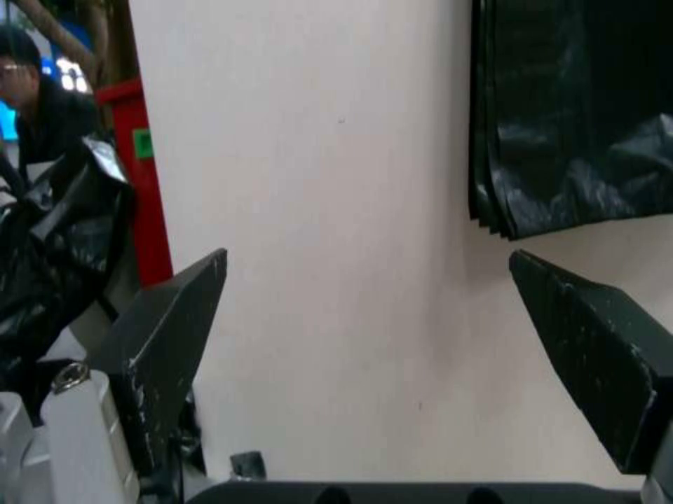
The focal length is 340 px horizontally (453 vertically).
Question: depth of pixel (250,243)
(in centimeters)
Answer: 48.8 centimeters.

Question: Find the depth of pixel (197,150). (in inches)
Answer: 18.1 inches.

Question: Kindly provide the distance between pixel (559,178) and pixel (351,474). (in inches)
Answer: 17.1 inches.

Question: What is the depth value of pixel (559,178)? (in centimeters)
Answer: 35.9 centimeters.

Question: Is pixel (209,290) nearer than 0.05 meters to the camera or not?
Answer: No.

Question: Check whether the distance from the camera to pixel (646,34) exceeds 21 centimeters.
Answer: Yes.

